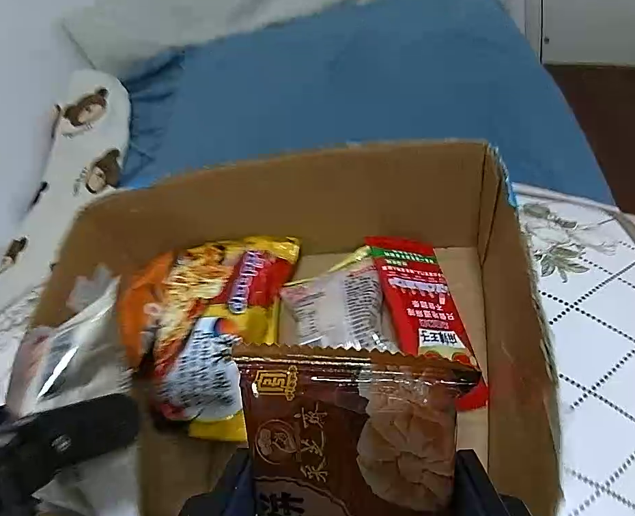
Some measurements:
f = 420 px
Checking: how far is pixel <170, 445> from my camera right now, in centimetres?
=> 28.7 centimetres, roughly.
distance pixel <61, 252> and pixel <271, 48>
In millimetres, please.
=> Roughly 1183 millimetres in a straight line.
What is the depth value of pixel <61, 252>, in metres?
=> Maybe 0.313 metres.
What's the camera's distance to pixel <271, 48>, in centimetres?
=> Roughly 127.5 centimetres.
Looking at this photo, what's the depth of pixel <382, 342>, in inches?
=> 10.5 inches, roughly.
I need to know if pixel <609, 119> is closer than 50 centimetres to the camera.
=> no
